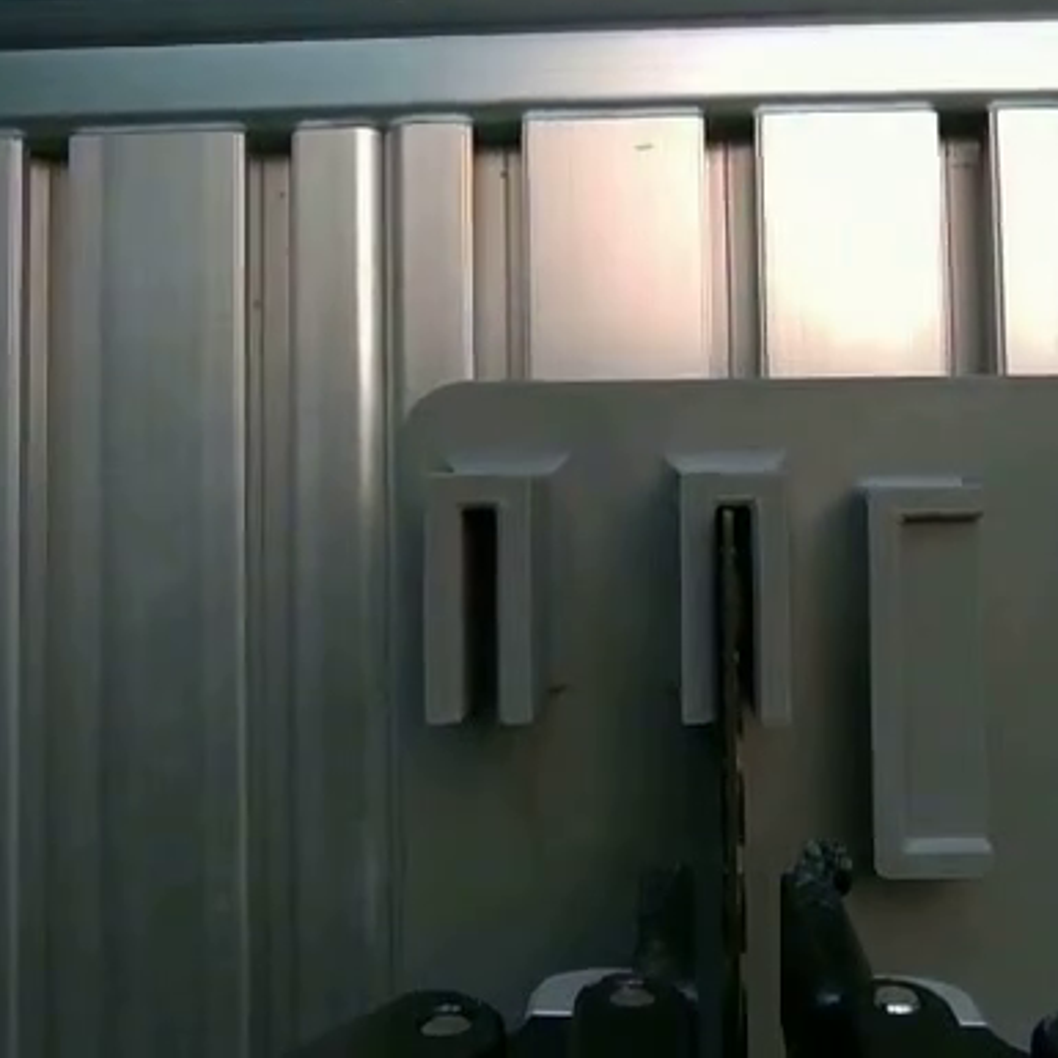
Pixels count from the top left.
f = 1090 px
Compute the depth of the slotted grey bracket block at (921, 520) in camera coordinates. Roughly 169 millimetres.
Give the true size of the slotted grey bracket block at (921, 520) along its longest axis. Roughly 60 millimetres.
